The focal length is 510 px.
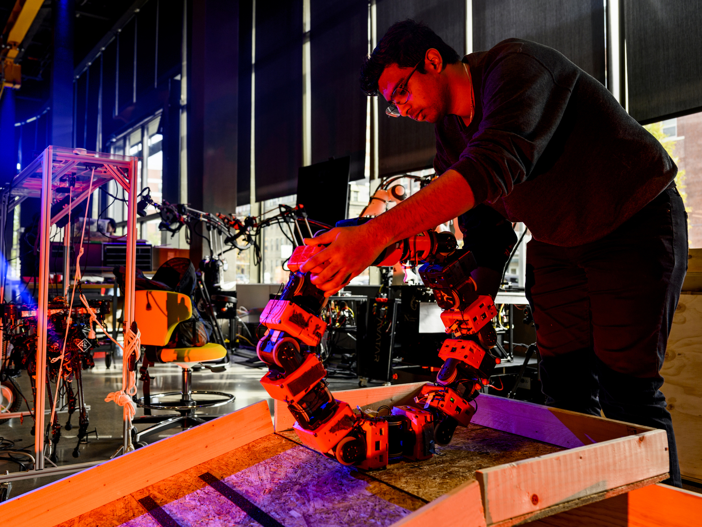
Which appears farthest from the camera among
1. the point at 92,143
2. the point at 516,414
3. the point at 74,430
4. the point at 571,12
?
the point at 92,143

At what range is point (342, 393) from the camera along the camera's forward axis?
1369mm

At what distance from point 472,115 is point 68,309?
2001mm

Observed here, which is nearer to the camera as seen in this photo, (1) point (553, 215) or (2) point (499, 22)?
(1) point (553, 215)

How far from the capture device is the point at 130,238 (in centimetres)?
240

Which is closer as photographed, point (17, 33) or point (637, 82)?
point (637, 82)

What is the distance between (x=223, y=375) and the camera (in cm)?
474

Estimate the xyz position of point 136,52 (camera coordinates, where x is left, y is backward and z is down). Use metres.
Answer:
(4.09, -9.72, -4.01)

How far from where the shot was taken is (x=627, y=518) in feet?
3.45

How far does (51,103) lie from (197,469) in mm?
9281

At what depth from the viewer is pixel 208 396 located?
3.81 metres

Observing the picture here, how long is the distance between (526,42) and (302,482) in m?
0.99

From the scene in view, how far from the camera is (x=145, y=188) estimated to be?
11.0 ft

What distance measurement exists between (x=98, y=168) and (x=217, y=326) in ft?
4.90

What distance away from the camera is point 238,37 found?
718cm

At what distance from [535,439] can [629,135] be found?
720mm

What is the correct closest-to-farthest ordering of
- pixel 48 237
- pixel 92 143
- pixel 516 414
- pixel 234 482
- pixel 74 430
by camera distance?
pixel 234 482 → pixel 516 414 → pixel 48 237 → pixel 74 430 → pixel 92 143

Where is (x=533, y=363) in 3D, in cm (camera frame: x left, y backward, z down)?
(-115, -324, 63)

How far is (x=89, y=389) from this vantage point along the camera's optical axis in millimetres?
4045

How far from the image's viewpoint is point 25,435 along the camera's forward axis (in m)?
2.95

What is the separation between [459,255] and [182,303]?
6.72 feet

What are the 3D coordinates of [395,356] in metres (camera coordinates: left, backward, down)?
(-0.34, -4.00, 0.72)

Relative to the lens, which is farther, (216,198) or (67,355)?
(216,198)
